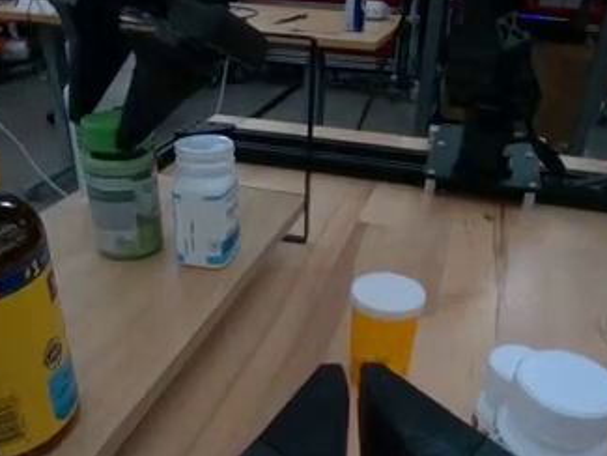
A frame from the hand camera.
<question>Need to know how long the small white bottle at (208, 176) is before moving on. I need it in cm.</question>
<answer>9 cm, roughly.</answer>
<question>Can the hand, opened 2 cm, get around the small white bottle at (208, 176)? Yes or no?</question>
<answer>no</answer>
<question>I want to know how far the small white bottle at (208, 176) is from the camera. I need it in cm.</question>
<answer>It's roughly 40 cm from the lens.</answer>
